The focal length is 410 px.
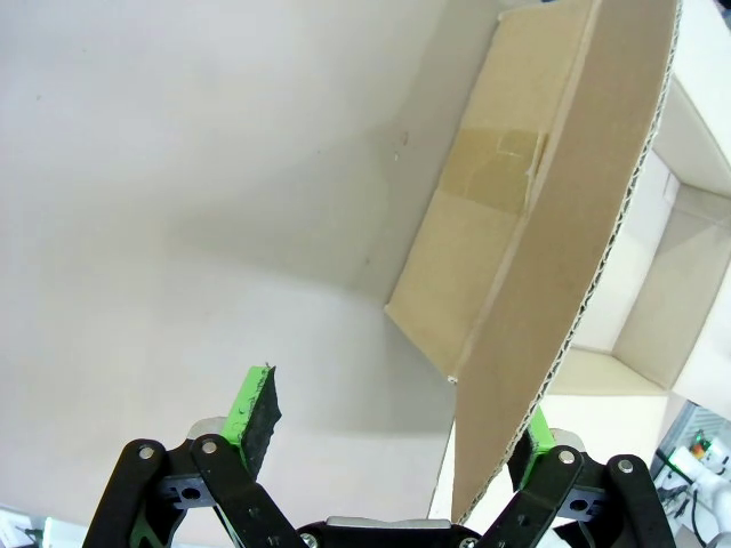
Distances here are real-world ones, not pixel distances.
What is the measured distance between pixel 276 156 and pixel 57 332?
0.196 meters

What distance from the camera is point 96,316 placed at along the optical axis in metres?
0.239

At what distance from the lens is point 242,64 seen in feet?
0.717

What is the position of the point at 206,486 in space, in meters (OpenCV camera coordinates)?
(-0.038, 0.049, 0.085)

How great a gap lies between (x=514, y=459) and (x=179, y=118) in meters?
0.241

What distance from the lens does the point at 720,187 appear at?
33.4 centimetres

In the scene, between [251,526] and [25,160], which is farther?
[25,160]

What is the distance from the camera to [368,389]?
33.8 cm

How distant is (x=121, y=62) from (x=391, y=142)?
0.600 feet

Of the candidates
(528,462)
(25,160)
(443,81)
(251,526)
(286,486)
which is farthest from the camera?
(286,486)

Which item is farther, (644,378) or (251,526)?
(644,378)

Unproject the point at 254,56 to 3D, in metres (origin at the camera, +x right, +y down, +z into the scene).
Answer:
(-0.067, -0.135, 0.219)

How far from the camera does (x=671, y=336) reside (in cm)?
38.1

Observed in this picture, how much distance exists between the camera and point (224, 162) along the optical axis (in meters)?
0.237

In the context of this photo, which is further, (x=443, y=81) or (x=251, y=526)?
(x=443, y=81)

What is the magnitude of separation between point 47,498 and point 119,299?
23.5 centimetres

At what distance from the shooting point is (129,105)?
203mm

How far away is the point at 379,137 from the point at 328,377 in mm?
184

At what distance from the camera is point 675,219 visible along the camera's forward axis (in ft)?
1.341

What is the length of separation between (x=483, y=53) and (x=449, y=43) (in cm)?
3.0

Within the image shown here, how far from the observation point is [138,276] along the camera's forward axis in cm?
24.2

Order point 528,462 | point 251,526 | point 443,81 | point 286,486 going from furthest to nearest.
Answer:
point 286,486, point 443,81, point 528,462, point 251,526

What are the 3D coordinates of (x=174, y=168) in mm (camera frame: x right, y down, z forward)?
(-116, -68, 227)
